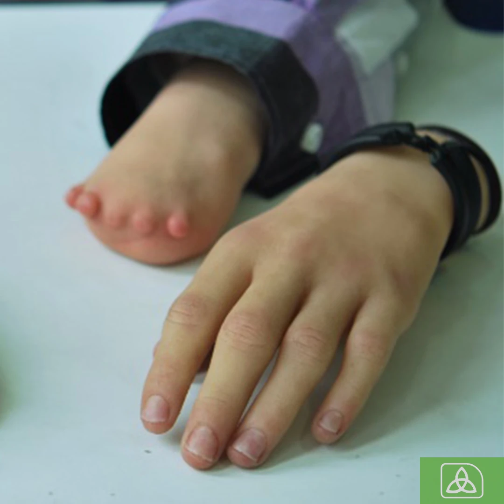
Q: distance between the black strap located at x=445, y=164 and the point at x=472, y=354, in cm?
8.0 centimeters
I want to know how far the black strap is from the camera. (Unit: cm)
48.7 centimeters
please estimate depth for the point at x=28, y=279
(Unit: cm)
46.8 centimeters
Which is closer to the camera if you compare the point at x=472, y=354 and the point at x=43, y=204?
the point at x=472, y=354
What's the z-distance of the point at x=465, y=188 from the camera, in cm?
48.2 centimeters
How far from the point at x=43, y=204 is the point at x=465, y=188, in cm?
16.3 centimeters
